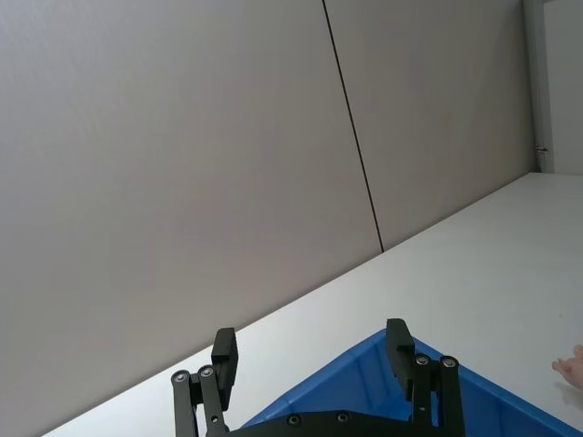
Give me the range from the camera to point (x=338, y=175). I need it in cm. In camera coordinates, point (x=338, y=175) has a depth of 59.0 centimeters.
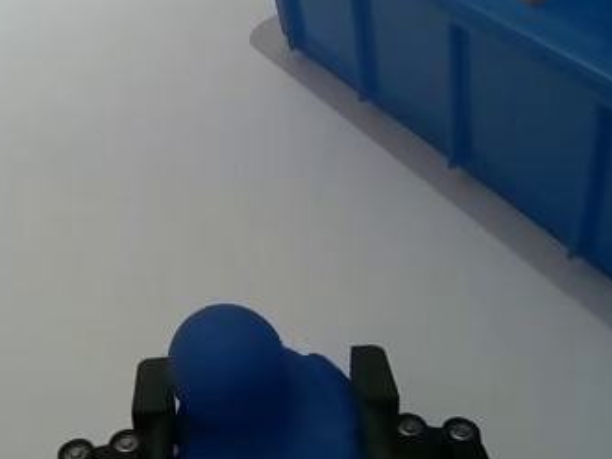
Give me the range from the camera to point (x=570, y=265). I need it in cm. In camera coordinates, point (x=570, y=265) has a depth of 21.3 centimeters.
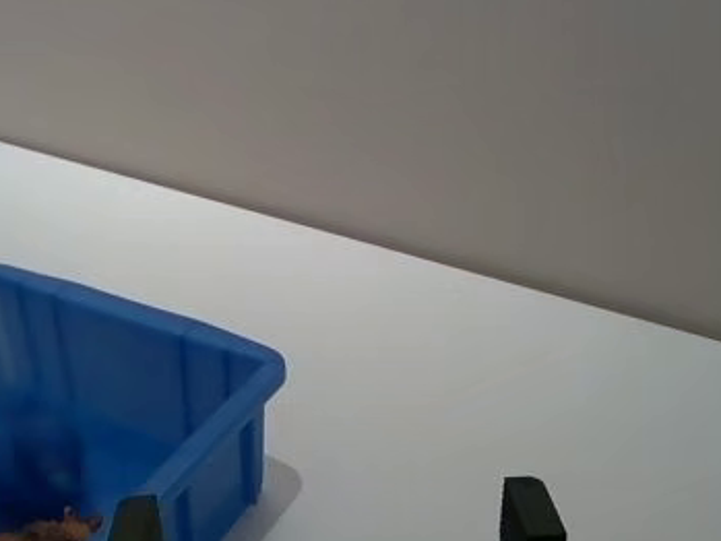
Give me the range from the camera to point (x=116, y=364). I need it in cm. In camera coordinates, point (x=116, y=364) has a depth of 38.4 centimeters.
